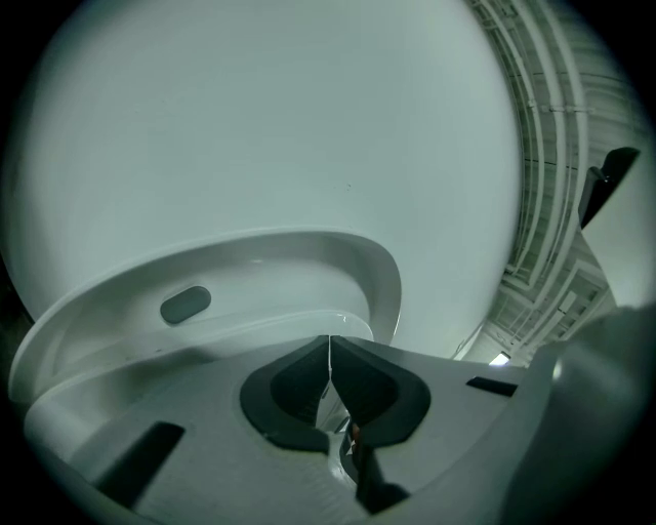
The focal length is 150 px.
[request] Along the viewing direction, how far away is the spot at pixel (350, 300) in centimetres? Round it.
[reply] 19
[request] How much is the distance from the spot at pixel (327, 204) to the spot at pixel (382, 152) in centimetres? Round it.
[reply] 9
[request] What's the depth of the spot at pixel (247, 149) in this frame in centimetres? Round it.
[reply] 9
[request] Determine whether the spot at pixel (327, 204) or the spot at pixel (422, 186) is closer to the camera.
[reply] spot at pixel (327, 204)
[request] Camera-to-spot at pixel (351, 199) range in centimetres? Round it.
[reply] 14
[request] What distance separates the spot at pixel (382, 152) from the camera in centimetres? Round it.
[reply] 14
